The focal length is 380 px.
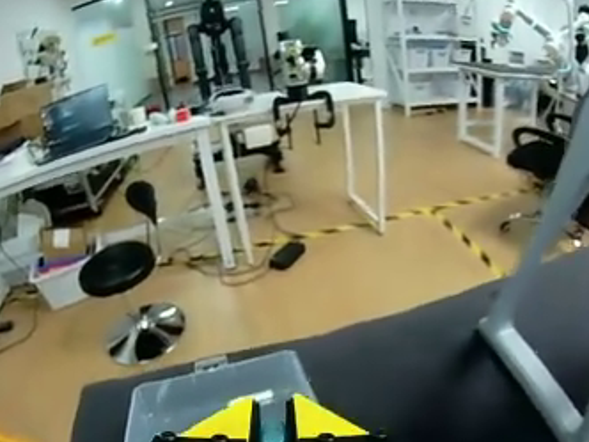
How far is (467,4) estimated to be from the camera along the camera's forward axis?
3.862 metres

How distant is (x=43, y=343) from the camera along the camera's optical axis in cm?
143.1

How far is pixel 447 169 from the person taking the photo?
268.0cm

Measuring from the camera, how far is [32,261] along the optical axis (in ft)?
5.902

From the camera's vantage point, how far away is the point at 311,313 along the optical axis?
1.492 meters

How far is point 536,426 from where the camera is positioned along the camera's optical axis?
21.9cm

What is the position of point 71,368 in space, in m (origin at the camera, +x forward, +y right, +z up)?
(1.293, -0.933, -0.603)

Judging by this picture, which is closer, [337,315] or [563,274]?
[563,274]

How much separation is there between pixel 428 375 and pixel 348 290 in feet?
4.326

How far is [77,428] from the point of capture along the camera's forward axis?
0.260 m

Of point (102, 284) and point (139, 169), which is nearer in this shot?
point (102, 284)

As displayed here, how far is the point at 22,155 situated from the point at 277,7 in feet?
14.982

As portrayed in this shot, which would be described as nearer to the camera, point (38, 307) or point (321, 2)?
point (38, 307)

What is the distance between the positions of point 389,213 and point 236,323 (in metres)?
1.132

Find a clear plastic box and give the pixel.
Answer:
[201, 389]

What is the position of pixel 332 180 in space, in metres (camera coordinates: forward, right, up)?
(2.686, 0.274, 0.293)

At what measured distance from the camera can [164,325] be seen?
57.32 inches

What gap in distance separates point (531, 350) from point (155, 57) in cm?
562.1
